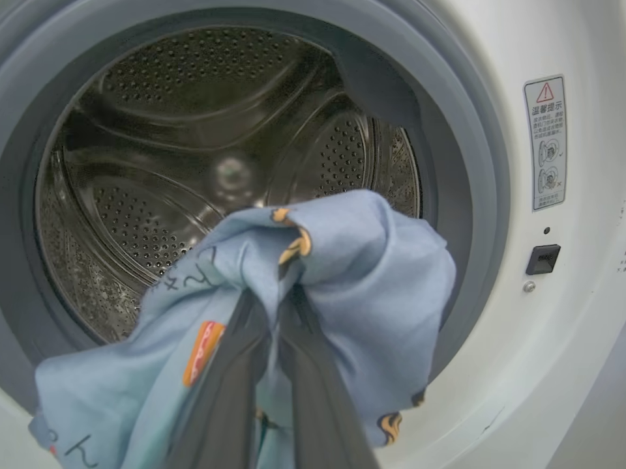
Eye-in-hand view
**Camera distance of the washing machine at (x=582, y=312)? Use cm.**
25.6 cm.

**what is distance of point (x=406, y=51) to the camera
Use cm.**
15.8 cm.

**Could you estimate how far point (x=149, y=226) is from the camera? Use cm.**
52.1 cm.

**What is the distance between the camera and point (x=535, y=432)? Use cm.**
31.1 cm.

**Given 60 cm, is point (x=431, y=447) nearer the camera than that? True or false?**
True.

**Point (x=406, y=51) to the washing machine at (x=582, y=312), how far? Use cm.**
23.7 cm.

